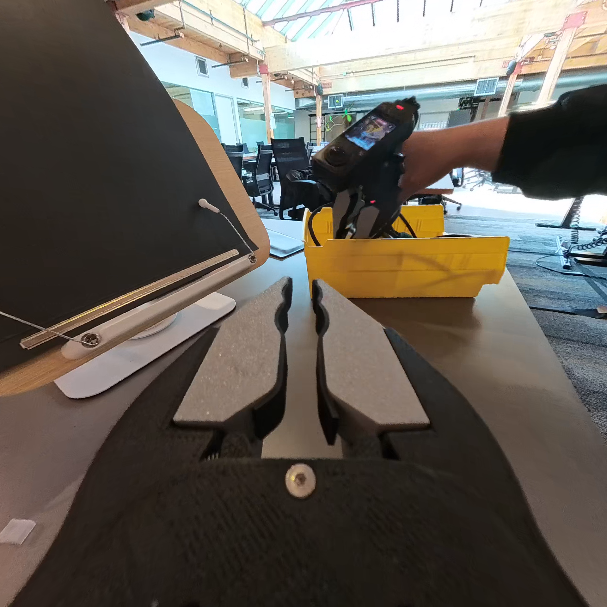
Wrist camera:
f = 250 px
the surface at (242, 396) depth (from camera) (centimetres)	7.1
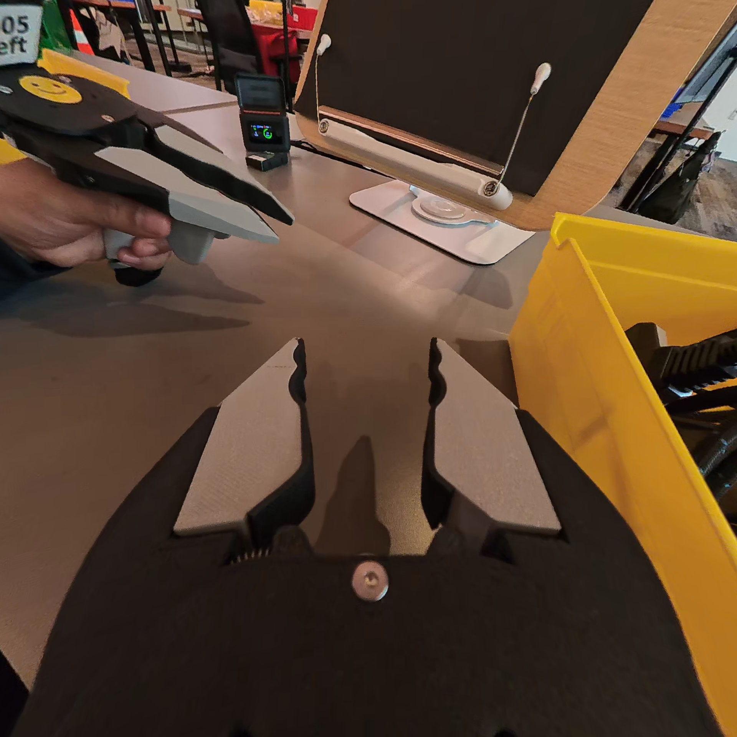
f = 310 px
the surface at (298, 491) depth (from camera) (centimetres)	7.1
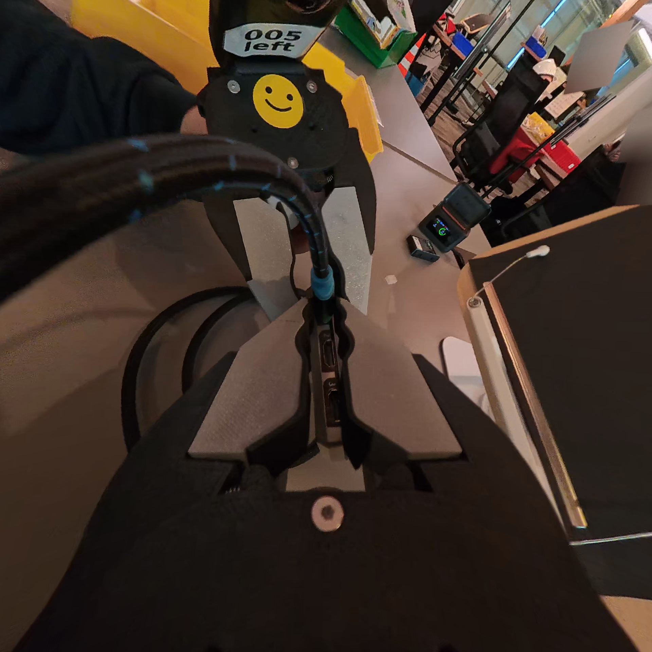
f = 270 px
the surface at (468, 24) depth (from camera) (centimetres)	351.1
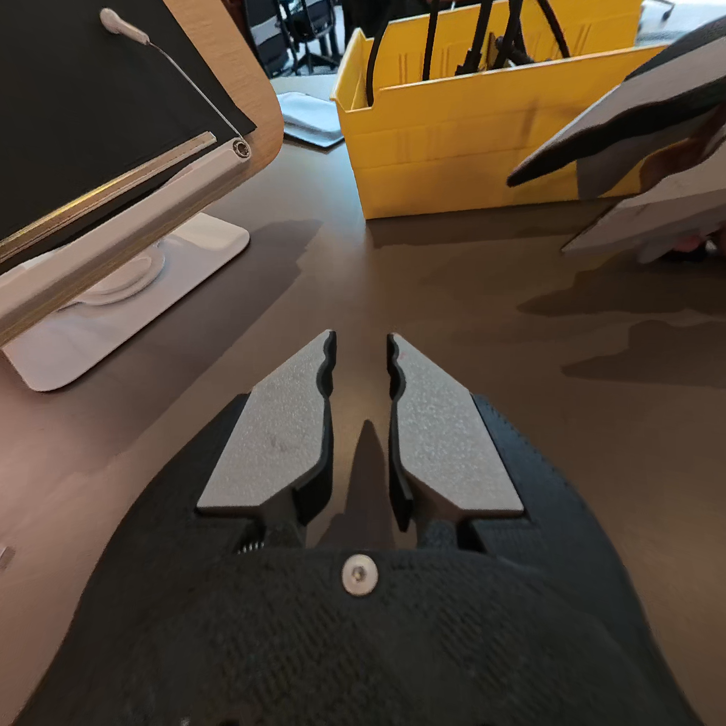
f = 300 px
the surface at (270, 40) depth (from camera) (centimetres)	208.9
